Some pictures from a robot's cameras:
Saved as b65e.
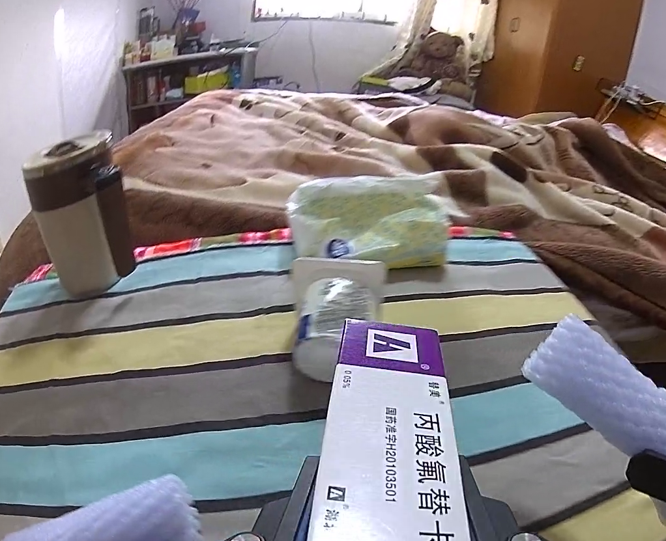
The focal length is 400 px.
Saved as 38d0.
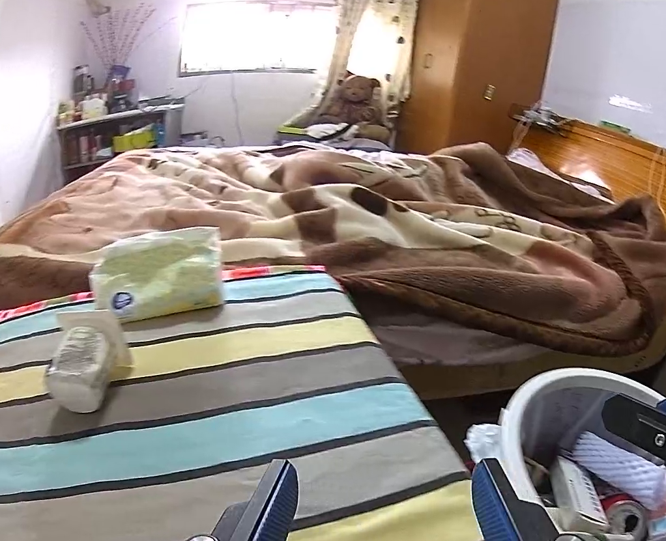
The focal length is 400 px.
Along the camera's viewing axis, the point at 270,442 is 24 centimetres out.
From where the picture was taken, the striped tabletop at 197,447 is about 23 centimetres away.
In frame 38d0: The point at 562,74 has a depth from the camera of 173 centimetres.
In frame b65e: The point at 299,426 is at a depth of 22 centimetres.
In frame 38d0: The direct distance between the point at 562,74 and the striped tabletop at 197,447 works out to 230 centimetres.
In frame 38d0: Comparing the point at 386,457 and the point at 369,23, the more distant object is the point at 369,23.
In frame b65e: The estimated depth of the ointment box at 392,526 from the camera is 7 centimetres.
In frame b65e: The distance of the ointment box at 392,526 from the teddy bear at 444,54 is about 262 centimetres.
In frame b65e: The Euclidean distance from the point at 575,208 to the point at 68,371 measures 81 centimetres.
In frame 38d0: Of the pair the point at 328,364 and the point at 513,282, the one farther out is the point at 513,282.
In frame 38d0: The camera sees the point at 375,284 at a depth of 54 centimetres.
